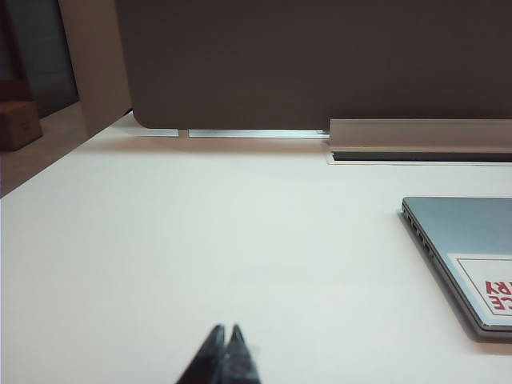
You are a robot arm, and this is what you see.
Prompt: Looking at the image, does the laptop seen at (462, 232) sit to the right of the end effector? Yes or no?
Response: Yes.

Prompt: How far must the jaws travel forward to reach the level of the laptop seen at (462, 232)? Report lengths in centimetres. Just the number.
Response: 27.5

